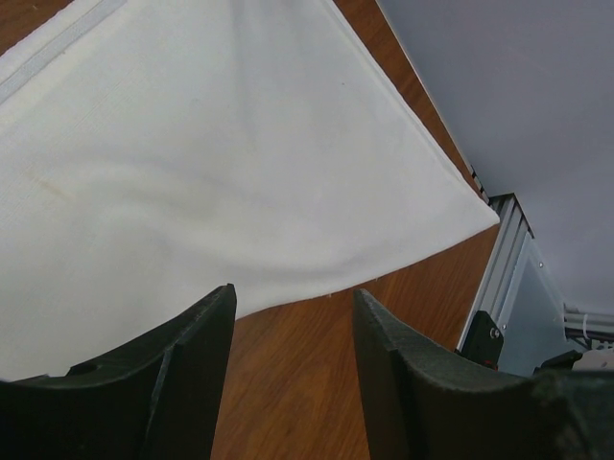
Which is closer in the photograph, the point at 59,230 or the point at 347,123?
the point at 59,230

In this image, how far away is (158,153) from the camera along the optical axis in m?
0.24

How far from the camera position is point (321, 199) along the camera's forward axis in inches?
12.96

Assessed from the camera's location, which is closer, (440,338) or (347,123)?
(347,123)

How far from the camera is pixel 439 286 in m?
0.44

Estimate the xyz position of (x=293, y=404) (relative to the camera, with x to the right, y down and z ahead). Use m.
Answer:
(-0.016, 0.137, 0.297)

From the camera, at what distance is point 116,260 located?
0.22m

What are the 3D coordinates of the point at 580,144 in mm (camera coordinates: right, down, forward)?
(332, -110, 458)

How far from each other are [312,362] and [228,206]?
0.15 m

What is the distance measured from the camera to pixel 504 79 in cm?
44.4

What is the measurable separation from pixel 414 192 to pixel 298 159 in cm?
16.2

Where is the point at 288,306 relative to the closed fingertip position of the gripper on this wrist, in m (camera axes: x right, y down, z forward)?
(-0.012, 0.034, 0.151)

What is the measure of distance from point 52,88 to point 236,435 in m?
0.25

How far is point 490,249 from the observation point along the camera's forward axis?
525 millimetres

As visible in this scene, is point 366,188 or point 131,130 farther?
point 366,188

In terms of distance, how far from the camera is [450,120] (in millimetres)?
522

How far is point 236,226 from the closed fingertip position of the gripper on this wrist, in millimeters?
138

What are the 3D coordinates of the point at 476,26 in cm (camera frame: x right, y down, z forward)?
(18.3, -23.2, 41.6)

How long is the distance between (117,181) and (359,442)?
299 millimetres

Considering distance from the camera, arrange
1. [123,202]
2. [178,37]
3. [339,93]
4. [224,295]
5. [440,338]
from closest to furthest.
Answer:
[224,295] → [123,202] → [178,37] → [339,93] → [440,338]

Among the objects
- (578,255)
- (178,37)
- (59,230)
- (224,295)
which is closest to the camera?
(224,295)

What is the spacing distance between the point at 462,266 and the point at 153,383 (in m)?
0.46

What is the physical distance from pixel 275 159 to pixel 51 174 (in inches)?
5.98

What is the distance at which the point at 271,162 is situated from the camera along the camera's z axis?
11.72 inches

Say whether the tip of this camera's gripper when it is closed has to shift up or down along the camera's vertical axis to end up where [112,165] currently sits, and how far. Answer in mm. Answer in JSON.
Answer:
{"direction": "up", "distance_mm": 65}

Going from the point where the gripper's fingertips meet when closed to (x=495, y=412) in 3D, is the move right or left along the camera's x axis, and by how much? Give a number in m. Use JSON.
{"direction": "right", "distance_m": 0.029}

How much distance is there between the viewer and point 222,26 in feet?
0.91
